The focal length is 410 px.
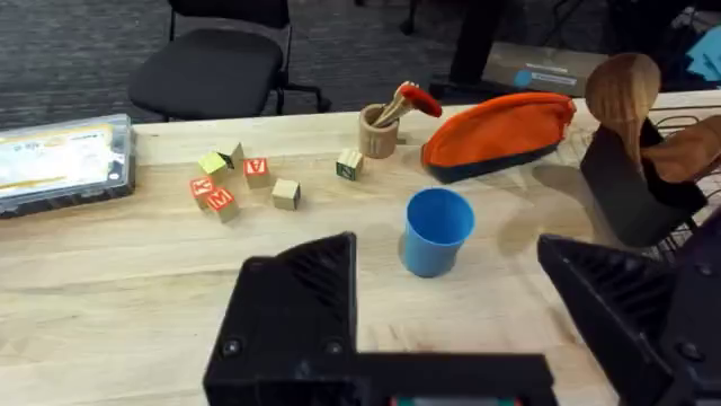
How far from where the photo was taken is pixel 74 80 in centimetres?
200.6

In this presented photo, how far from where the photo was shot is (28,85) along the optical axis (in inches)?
78.02

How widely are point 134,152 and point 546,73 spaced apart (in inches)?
74.32

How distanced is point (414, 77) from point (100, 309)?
187.9cm

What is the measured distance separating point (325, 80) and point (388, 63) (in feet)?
1.153

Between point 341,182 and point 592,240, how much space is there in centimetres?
35.3

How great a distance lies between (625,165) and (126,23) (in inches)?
101.95

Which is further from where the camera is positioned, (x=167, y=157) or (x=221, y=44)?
(x=221, y=44)

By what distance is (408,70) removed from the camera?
6.938 ft

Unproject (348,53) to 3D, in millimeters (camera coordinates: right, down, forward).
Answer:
(-45, -816, 2180)

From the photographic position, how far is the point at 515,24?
2351mm

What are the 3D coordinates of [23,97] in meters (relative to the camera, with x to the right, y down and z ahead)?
(-1.575, -0.517, 1.933)

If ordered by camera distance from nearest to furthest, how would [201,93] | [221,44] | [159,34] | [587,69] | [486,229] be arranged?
[486,229]
[201,93]
[221,44]
[587,69]
[159,34]

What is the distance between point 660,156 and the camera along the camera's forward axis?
0.431 meters

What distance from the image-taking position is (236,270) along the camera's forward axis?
0.517 metres

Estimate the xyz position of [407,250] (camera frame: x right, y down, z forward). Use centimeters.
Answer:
(6.0, 5.2, 48.9)

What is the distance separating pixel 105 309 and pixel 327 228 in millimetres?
282

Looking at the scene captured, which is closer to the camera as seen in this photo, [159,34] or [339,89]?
[339,89]

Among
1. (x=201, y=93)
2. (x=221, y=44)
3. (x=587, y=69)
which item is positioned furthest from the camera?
(x=587, y=69)

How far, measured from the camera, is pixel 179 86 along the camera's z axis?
131.4 cm

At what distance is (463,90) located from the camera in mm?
1930

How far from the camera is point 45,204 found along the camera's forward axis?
0.549 metres

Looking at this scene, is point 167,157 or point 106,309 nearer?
point 106,309
